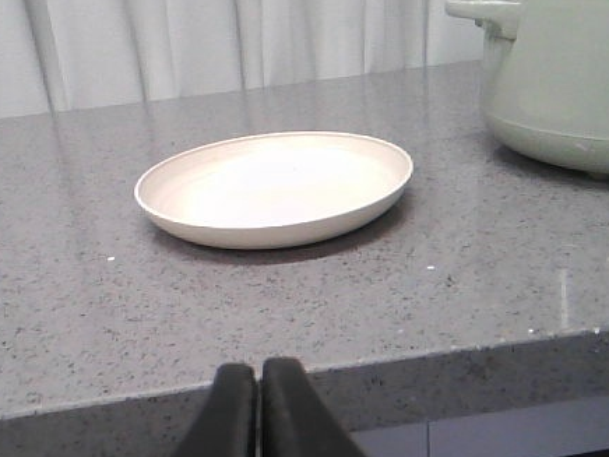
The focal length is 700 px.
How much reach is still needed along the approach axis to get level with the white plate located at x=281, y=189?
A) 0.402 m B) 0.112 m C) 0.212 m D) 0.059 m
A

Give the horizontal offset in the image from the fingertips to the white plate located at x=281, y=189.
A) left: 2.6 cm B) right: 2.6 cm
B

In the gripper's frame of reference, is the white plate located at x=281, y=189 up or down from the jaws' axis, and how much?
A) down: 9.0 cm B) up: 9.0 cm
A

